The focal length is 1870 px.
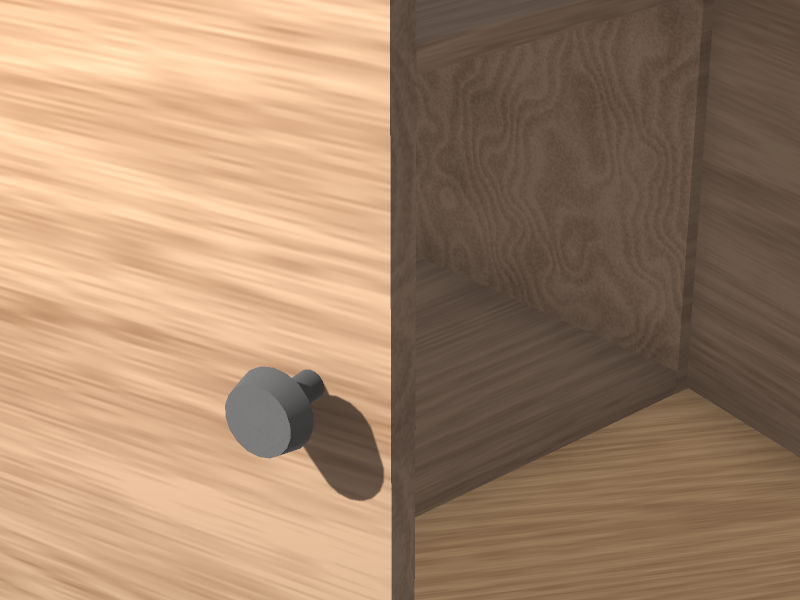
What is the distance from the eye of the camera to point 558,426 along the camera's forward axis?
1.032 meters

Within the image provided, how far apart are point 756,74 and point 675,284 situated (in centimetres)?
14.4

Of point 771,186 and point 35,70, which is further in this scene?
point 771,186

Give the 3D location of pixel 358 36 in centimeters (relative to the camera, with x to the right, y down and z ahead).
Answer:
(-1.1, -7.3, 51.7)

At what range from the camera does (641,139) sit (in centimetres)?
106.1

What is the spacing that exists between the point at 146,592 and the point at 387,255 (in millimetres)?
181

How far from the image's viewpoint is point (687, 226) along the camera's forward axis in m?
1.053

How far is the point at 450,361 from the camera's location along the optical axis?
110.4 cm

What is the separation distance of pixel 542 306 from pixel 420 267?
3.99 inches

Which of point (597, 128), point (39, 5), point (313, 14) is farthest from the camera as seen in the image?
point (597, 128)

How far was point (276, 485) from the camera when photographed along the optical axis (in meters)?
0.598

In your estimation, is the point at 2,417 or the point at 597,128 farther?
the point at 597,128

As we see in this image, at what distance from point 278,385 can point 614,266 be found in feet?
1.915

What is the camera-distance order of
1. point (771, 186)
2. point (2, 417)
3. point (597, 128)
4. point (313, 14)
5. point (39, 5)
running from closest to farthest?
point (313, 14)
point (39, 5)
point (2, 417)
point (771, 186)
point (597, 128)

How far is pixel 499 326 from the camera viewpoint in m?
1.147

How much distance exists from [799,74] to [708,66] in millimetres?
73

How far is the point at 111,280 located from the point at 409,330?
4.22 inches

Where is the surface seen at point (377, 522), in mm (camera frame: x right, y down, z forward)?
(-7, 69, 580)

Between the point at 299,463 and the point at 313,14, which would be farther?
the point at 299,463

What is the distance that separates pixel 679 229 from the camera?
3.474 feet

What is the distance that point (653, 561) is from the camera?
936 millimetres

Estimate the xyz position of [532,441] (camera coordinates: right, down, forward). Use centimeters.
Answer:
(7.2, 7.7, 102.1)

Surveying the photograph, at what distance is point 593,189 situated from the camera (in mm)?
1102
